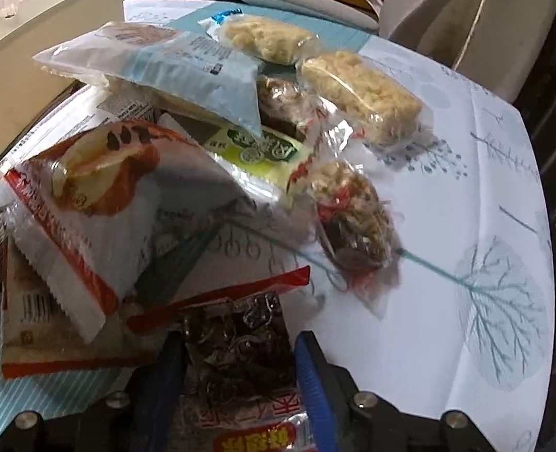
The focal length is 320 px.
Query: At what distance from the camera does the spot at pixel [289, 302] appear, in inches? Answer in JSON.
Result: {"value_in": 6.3}
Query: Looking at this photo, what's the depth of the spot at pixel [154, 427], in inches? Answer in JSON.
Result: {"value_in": 2.5}
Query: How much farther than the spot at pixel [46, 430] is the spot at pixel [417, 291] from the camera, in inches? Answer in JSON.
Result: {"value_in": 4.7}
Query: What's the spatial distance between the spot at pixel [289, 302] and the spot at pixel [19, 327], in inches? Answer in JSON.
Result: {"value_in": 4.9}
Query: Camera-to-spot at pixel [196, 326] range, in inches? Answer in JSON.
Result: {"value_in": 4.3}
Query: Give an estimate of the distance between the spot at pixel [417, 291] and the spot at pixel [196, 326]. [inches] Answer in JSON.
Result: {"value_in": 5.0}
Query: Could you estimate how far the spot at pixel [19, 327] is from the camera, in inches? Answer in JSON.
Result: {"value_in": 3.2}
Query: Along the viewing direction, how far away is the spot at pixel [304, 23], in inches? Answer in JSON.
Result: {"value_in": 14.7}
